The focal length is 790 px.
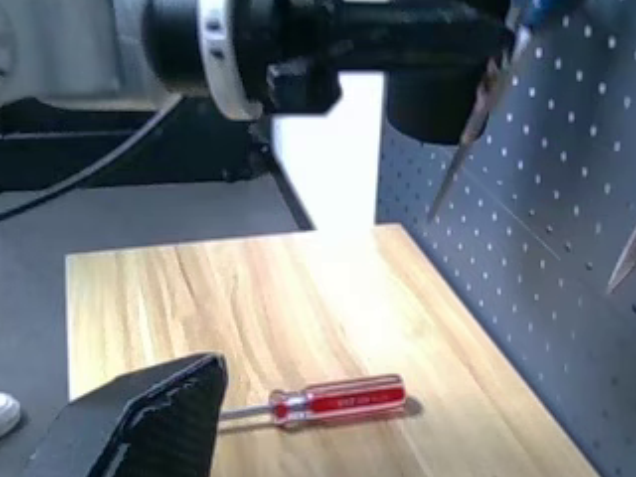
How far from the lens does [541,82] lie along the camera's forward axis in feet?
1.521

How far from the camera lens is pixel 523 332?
1.717 ft

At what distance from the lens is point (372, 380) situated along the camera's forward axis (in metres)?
0.490

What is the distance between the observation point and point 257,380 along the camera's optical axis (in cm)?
51.7

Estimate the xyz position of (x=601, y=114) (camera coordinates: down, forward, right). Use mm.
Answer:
(-66, 406, 150)

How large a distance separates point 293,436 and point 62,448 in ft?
1.340

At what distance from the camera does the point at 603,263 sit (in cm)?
41.9

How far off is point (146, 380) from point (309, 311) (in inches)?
20.17

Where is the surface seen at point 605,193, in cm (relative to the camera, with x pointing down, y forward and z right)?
(-2.5, 41.0, 15.5)

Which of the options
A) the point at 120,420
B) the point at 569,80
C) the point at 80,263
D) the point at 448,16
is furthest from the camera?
the point at 80,263

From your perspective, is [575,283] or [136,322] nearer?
[575,283]

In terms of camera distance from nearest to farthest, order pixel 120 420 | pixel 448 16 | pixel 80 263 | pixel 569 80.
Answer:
1. pixel 120 420
2. pixel 448 16
3. pixel 569 80
4. pixel 80 263

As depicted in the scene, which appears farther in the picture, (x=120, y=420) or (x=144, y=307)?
(x=144, y=307)

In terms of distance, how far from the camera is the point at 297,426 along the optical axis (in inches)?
18.72

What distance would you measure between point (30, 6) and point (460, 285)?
1.299ft

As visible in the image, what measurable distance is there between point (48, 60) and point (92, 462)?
28.0 cm

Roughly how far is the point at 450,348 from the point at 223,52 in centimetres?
31.4

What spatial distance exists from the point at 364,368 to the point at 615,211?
20.7 centimetres

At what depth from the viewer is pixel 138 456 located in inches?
2.92

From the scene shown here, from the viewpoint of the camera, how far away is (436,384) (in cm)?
51.3

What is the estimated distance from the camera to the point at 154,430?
0.078m

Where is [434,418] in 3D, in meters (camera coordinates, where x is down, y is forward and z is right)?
(0.114, 0.483, 0.074)

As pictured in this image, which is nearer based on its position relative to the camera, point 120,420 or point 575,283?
point 120,420
